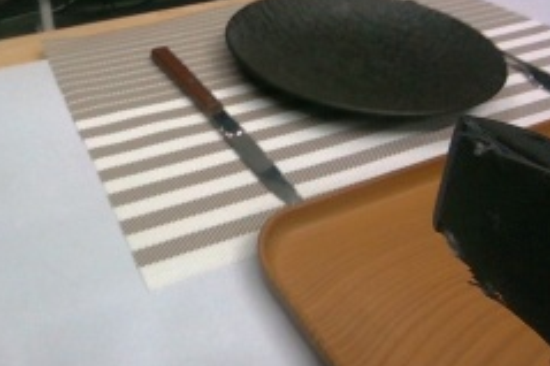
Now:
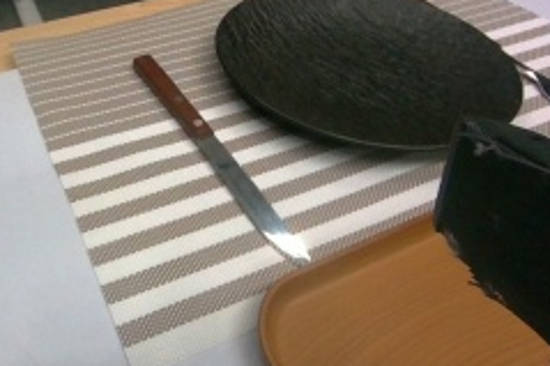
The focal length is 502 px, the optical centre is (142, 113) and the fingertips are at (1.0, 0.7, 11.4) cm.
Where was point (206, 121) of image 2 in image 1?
[217, 99]
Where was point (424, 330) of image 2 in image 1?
[411, 256]
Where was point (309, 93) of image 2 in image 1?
[312, 75]
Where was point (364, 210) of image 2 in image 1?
[360, 168]
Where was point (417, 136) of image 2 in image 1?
[411, 107]
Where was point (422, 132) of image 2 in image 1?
[415, 104]
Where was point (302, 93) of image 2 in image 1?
[306, 75]
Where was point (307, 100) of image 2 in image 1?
[310, 80]
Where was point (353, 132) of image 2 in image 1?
[352, 103]
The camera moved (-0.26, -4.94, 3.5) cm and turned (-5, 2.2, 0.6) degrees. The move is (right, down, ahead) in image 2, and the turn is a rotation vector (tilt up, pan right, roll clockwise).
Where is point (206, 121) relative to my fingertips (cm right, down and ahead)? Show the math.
Match in image 1: (217, 99)
Lens distortion: small
Without the rotation = (217, 99) rotated by (5, -2.2, -0.6) degrees = (197, 54)
Parallax in y = 54 - 121 = -67 px
Pixels from centre = 54 - 113 = -59 px
Depth = (focal length * move down - pixels from centre * move ahead) / parallax = (502 * (-4.94) - (-59) * 3.5) / (-67) = (-2479.88 - (-206.5)) / (-67) = -2273.38 / (-67) = 33.9 cm
Right of the camera = (x - centre x) * depth / focal length = (206 - 142) * 33.9 / 502 = 4.3 cm
Down from the camera = (y - centre y) * depth / focal length = (121 - 113) * 33.9 / 502 = 0.5 cm
Offset = (right, down, depth) - fingertips = (4.3, 0.5, 33.9) - (1.0, 0.7, 11.4) = (3.3, -0.2, 22.5) cm
Is that point where the fingertips would close? no
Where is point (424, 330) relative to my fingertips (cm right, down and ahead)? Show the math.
Match in image 1: (411, 256)
Lens distortion: small
Without the rotation = (411, 256) rotated by (5, -2.2, -0.6) degrees = (383, 205)
Parallax in y = 205 - 330 = -125 px
Pixels from centre = 205 - 113 = 92 px
Depth = (focal length * move down - pixels from centre * move ahead) / parallax = (502 * (-4.94) - 92 * 3.5) / (-125) = (-2479.88 - 322) / (-125) = -2801.88 / (-125) = 22.4 cm
Right of the camera ≈ 12.7 cm
Down from the camera ≈ 9.8 cm
Offset = (right, down, depth) - fingertips = (12.7, 9.8, 22.4) - (1.0, 0.7, 11.4) = (11.7, 9.1, 11.0) cm
Is that point where the fingertips would close? no
